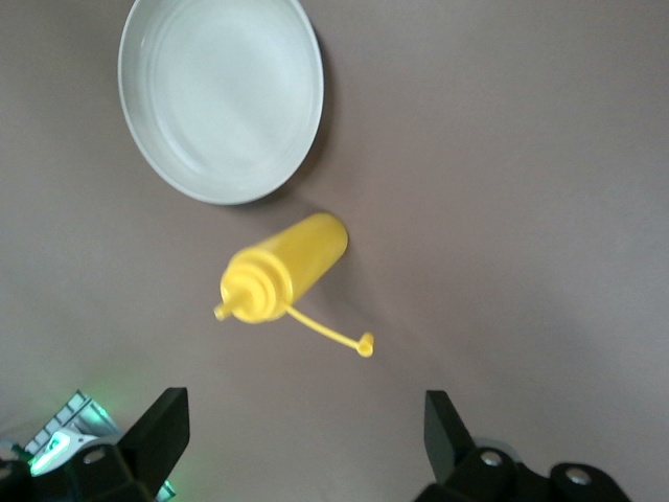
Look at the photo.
Give me the range from the camera to the surface at (87, 157). I need it in centimeters.
Approx. 43.2 cm
What distance is the surface at (335, 76) from the camera at, in centimeters?
Approx. 33.6 cm
Can you tell me whether the surface at (417, 173) or the surface at (378, 416) is closer to the camera?
The surface at (417, 173)
From the surface at (378, 416), how far is the surface at (568, 177), in centimeters?
Approx. 28.8 cm
How far does the camera sit from the surface at (296, 165), in centimeters?
Approx. 34.0 cm
Next, the distance between the surface at (335, 76) and the surface at (87, 157). I need it in centimeters.
Approx. 28.7 cm
